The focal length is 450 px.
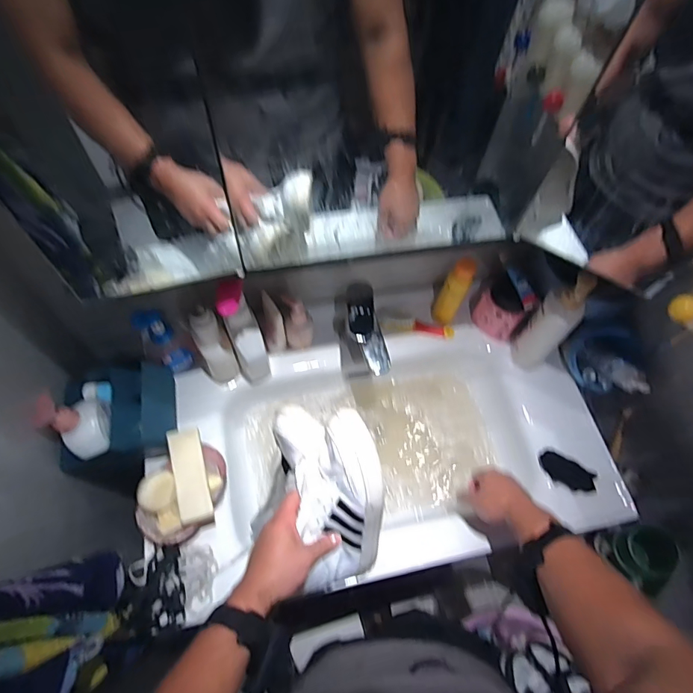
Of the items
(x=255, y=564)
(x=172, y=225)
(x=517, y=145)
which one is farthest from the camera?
(x=172, y=225)

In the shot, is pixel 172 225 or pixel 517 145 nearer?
pixel 517 145

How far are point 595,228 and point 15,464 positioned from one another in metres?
1.252

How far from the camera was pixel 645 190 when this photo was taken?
38.04 inches

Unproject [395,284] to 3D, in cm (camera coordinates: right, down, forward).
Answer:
(9.7, -12.4, 88.8)

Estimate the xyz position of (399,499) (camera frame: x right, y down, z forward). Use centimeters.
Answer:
(10.0, 29.3, 85.4)

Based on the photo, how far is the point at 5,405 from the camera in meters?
0.641

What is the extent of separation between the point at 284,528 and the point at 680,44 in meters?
1.148

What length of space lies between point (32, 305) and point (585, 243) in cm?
116.6

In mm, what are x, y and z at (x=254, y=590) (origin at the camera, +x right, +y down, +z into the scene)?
(-106, 280, 514)

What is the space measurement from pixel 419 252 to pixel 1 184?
26.99 inches

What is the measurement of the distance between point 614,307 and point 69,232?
986 millimetres

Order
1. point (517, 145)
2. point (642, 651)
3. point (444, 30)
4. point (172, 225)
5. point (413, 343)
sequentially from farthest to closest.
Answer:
point (444, 30)
point (172, 225)
point (517, 145)
point (413, 343)
point (642, 651)

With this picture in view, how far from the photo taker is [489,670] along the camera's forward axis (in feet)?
1.899

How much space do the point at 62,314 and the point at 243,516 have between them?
461 mm

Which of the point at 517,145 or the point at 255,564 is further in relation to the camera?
the point at 517,145

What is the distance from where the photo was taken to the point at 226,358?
0.805 meters

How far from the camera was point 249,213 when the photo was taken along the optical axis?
2.814 feet

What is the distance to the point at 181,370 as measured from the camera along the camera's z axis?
83.1cm

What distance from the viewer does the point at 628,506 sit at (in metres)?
0.775

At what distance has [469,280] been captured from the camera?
0.808 metres

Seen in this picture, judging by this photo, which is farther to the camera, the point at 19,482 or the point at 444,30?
the point at 444,30

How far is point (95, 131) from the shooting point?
80.4cm
